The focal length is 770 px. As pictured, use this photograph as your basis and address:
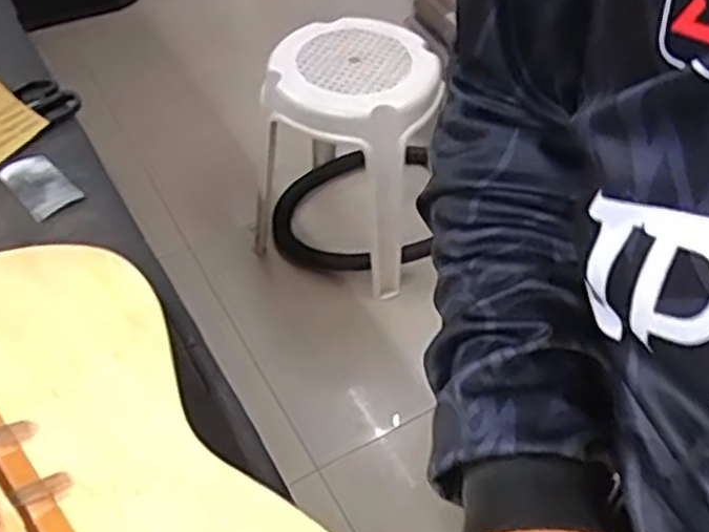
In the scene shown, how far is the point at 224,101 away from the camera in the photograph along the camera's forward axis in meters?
1.98

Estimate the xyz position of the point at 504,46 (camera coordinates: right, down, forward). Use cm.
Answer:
(6.6, -9.6, 32.9)

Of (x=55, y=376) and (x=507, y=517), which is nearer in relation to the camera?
(x=507, y=517)

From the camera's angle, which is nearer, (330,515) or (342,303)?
(330,515)

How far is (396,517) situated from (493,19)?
1103 millimetres

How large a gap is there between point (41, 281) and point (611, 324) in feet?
1.58

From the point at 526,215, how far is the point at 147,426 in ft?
1.01

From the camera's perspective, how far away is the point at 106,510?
472mm

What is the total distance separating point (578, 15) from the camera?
10.50 inches

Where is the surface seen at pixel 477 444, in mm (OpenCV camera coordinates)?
(46, 66, 290)

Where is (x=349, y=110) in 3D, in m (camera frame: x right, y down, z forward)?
(-0.008, -0.263, 1.284)

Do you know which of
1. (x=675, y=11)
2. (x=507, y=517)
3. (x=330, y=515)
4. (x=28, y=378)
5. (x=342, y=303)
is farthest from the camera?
(x=342, y=303)

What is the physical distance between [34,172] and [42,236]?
0.288ft

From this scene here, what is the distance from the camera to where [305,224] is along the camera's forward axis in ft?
5.39

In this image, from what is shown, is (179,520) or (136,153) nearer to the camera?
(179,520)

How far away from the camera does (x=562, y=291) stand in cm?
32.3

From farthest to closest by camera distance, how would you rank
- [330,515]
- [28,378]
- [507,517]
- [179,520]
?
[330,515] → [28,378] → [179,520] → [507,517]

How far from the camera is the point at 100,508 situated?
0.47m

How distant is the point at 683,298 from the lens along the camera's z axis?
213mm

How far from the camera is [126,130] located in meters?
1.84

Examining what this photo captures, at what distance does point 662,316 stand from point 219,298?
1.37m

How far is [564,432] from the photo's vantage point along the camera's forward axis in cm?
28.9

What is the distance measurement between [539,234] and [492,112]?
64 mm
